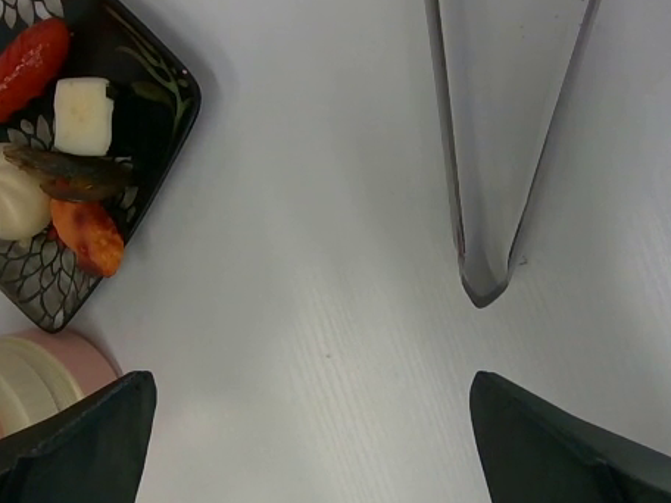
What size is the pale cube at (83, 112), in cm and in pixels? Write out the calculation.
Actual span ≈ 4.1 cm
Endpoints: (83, 78), (83, 155)
Span in pixels = 155 - 78 = 77 px
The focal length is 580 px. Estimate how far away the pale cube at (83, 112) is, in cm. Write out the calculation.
Depth = focal length · actual span / span in pixels = 580 · 4.1 / 77 = 30.9 cm
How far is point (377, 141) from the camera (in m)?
0.298
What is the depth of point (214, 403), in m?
0.365
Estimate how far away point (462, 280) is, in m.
0.298
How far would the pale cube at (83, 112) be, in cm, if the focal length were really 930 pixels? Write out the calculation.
Depth = focal length · actual span / span in pixels = 930 · 4.1 / 77 = 49.5 cm
